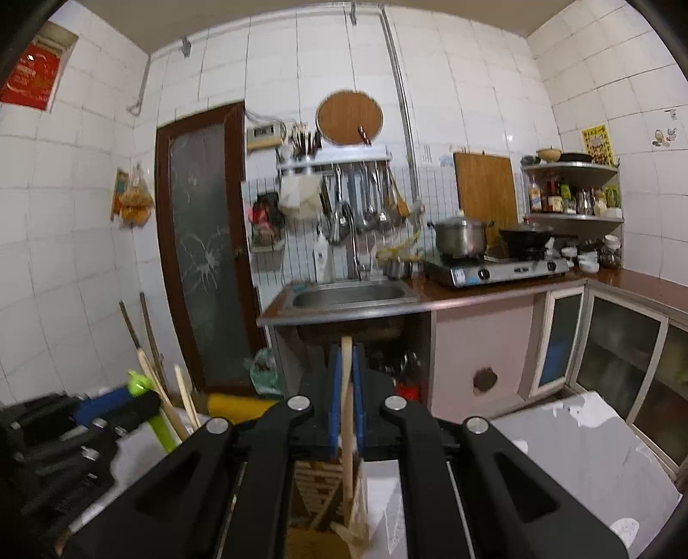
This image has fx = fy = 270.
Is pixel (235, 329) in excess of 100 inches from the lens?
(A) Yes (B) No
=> B
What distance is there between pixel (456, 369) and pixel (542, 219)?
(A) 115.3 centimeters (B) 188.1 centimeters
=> A
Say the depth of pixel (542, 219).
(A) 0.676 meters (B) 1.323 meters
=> B
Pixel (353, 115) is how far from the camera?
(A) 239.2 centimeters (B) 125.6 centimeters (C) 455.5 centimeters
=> B
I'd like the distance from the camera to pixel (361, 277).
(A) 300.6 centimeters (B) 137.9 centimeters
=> B
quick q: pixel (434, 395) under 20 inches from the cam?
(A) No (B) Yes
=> A
